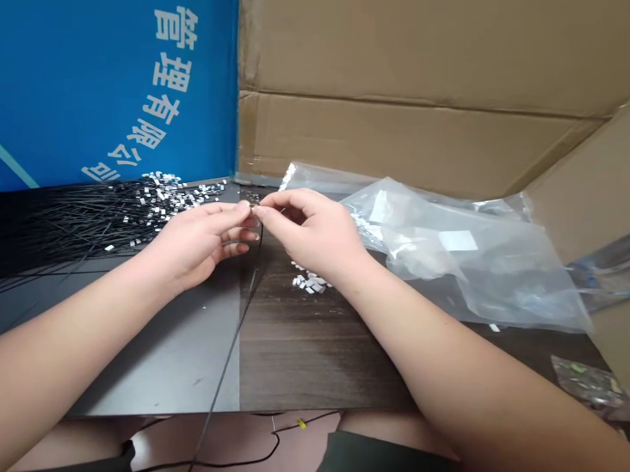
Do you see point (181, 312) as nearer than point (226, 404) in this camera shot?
No

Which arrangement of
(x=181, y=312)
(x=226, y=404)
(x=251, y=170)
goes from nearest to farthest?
1. (x=226, y=404)
2. (x=181, y=312)
3. (x=251, y=170)

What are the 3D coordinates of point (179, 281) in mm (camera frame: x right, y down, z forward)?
(-123, 54, 226)

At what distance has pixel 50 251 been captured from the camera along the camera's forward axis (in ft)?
0.92

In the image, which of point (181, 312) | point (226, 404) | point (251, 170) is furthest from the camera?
point (251, 170)

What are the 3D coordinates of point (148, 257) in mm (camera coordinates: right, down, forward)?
(-140, 23, 207)

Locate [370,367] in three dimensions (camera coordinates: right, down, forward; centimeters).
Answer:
(5.2, 16.6, 26.5)

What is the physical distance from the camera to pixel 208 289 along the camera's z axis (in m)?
0.29

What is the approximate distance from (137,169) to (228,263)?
26.3cm

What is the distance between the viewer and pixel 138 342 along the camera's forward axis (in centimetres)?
22.8

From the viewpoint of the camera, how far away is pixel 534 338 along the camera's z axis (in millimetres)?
342

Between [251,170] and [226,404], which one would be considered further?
[251,170]

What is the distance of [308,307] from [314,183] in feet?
0.86

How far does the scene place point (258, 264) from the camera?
0.35 metres

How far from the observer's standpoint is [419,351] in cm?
23.2

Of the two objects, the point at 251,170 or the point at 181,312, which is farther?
the point at 251,170

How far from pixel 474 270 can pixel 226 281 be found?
0.29 meters

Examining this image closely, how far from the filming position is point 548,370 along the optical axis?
31.2cm

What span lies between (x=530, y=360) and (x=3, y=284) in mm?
582

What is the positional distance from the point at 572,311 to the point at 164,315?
39.4cm

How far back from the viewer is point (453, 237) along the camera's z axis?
0.42 metres

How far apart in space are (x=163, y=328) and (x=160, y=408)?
90 mm

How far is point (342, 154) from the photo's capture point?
0.47 m
